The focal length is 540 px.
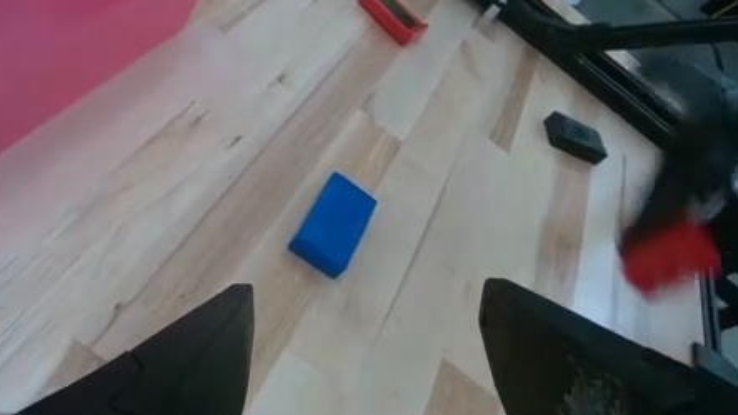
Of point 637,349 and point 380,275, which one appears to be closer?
point 637,349

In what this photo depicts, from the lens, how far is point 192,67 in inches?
14.14

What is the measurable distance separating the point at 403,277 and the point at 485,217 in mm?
111

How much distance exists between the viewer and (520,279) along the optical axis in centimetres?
41.9

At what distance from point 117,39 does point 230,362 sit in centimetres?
26.6

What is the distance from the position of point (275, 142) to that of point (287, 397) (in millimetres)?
169

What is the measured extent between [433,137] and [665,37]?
1.090 ft

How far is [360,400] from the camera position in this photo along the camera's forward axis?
295 millimetres

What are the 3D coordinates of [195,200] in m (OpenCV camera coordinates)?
(-0.101, -0.004, 0.306)

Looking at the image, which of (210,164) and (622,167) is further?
(622,167)

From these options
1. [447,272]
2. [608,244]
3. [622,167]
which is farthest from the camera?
[622,167]

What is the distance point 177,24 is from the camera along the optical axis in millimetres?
359

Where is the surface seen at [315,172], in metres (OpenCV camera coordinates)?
(-0.037, -0.024, 0.367)

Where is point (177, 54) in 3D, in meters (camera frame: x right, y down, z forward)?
(-0.131, -0.104, 0.358)

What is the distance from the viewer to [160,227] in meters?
0.286

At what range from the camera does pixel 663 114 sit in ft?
2.303

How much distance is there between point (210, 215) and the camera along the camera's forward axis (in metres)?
0.306

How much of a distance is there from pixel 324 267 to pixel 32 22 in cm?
23.0

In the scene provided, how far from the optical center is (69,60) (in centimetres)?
25.7

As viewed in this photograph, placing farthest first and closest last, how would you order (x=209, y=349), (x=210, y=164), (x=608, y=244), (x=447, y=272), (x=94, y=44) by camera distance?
(x=608, y=244)
(x=447, y=272)
(x=210, y=164)
(x=94, y=44)
(x=209, y=349)

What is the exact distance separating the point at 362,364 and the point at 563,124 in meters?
0.363

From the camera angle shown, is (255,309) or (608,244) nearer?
(255,309)

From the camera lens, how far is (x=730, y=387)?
66 mm
